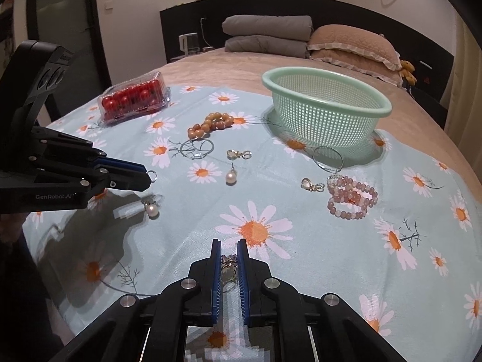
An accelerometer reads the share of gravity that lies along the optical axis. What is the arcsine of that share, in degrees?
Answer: 43
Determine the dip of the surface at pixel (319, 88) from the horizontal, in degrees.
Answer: 81
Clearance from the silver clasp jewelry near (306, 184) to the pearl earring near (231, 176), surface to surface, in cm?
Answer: 7.2
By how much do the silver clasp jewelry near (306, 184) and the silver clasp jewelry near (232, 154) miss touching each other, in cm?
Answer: 7.1
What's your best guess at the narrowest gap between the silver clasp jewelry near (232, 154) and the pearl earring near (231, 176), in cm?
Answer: 2.1
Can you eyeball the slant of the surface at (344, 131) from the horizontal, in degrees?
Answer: 71
